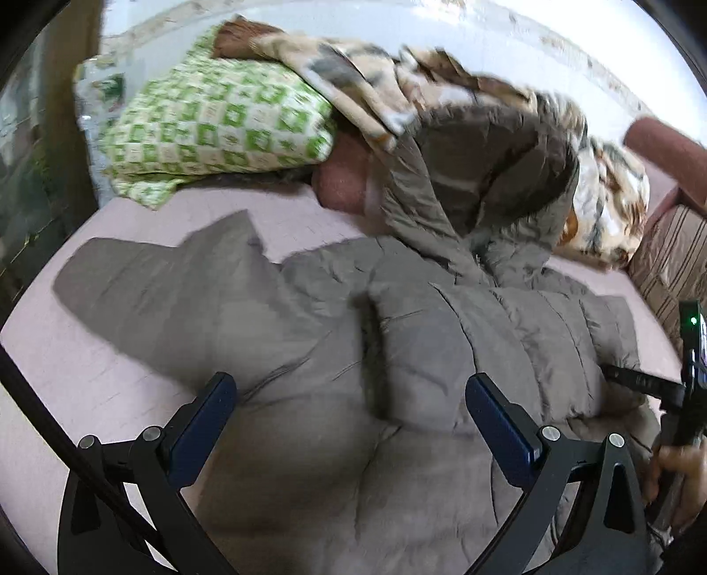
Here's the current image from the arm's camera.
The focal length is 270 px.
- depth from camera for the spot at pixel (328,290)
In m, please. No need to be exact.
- It's about 0.27 metres away.
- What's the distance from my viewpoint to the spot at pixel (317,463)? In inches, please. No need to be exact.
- Depth: 6 inches.
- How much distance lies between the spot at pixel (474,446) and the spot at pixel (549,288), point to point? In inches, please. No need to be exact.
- They're about 11 inches apart.
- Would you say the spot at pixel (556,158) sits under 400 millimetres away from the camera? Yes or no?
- Yes
